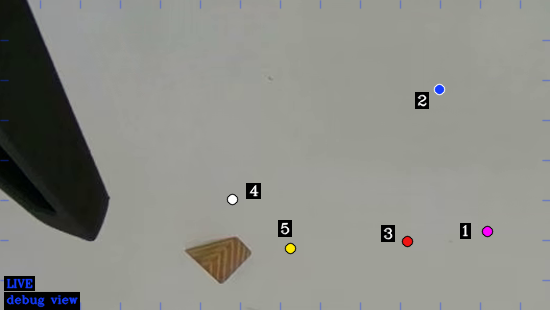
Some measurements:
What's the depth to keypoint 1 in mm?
508 millimeters
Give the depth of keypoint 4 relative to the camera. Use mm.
509 millimeters
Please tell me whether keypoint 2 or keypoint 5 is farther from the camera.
keypoint 5
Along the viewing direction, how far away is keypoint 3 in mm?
527 millimeters
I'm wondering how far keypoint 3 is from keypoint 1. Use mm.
64 millimeters
